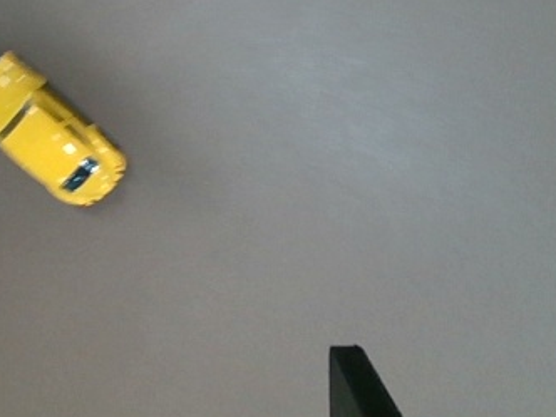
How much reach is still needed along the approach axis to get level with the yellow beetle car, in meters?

about 0.204 m

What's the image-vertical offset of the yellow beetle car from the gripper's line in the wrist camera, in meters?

up: 0.045 m

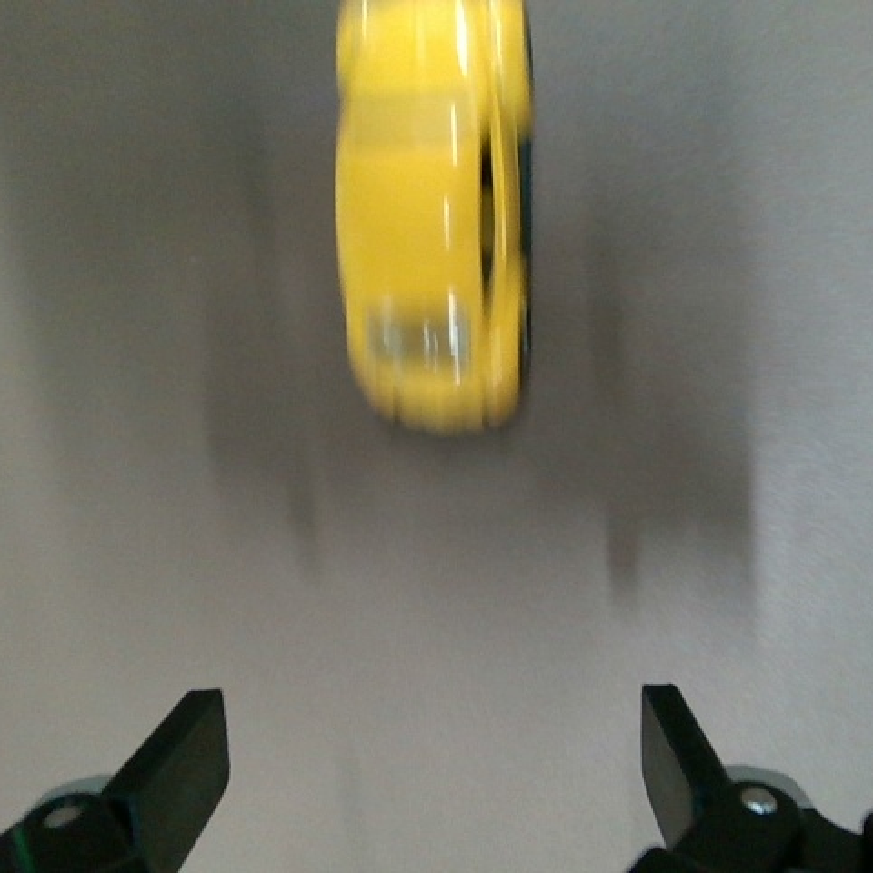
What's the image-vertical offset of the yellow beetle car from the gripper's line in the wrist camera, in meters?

up: 0.136 m

